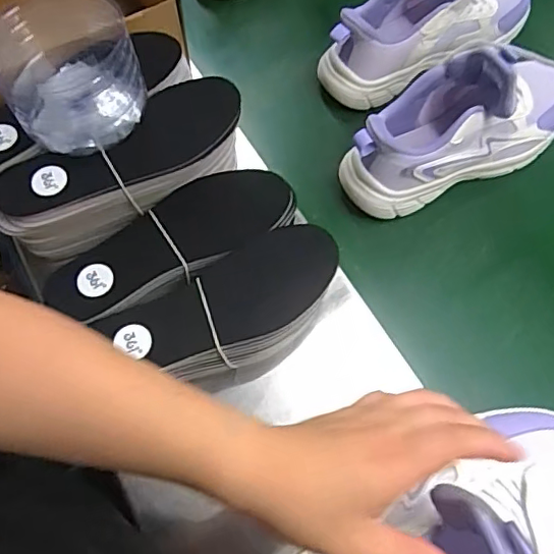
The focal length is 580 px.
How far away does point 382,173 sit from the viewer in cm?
50.9

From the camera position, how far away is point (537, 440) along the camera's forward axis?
41.6cm

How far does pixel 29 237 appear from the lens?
47.1cm

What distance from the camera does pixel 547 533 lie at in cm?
39.7

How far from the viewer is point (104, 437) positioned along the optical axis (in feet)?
0.954

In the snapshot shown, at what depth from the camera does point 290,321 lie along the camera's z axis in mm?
439

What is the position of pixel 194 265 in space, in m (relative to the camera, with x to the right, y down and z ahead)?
(-0.066, -0.011, 0.462)

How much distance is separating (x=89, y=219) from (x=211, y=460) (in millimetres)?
260

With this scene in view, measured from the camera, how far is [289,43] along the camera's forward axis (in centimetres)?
62.9

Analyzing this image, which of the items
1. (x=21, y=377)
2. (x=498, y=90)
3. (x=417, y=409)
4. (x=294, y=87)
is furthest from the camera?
(x=294, y=87)

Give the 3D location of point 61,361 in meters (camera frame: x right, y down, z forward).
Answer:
(-0.104, 0.039, 0.285)

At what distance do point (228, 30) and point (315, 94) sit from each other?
0.143 metres

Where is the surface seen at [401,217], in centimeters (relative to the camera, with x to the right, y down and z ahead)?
(12.1, -6.0, 55.9)

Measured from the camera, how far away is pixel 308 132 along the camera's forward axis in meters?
0.591

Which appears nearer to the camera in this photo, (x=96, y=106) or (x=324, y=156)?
(x=96, y=106)

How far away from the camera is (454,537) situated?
0.356 m

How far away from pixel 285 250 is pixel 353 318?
80 millimetres

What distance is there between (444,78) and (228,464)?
38.5 cm

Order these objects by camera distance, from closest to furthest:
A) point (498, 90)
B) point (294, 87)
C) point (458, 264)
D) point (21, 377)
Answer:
point (21, 377) < point (498, 90) < point (458, 264) < point (294, 87)

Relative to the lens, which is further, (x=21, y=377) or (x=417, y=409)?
(x=417, y=409)

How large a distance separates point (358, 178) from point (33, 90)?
29.5 centimetres

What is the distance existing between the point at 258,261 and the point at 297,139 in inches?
7.34

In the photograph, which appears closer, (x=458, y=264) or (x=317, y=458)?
(x=317, y=458)
